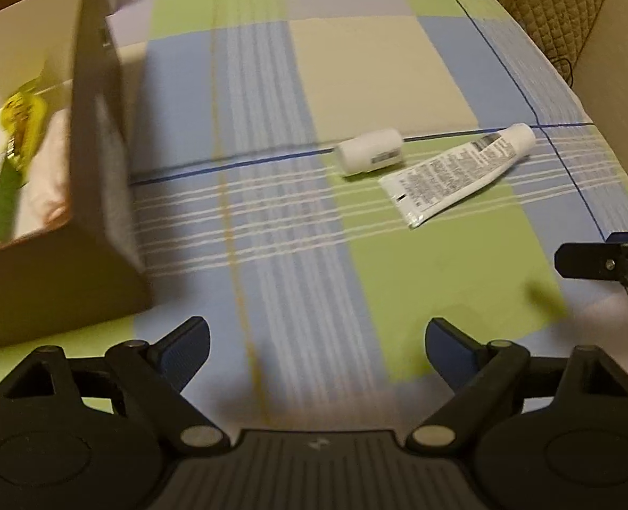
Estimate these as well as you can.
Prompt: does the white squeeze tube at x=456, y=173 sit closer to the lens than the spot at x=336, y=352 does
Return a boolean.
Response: False

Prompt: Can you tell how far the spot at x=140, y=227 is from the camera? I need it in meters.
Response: 0.244

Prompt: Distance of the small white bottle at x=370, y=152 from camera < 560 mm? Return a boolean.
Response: True

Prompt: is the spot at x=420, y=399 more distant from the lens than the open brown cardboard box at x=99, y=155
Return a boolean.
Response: True

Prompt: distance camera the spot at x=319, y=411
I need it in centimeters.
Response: 21.2

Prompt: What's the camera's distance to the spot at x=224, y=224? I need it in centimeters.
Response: 25.1

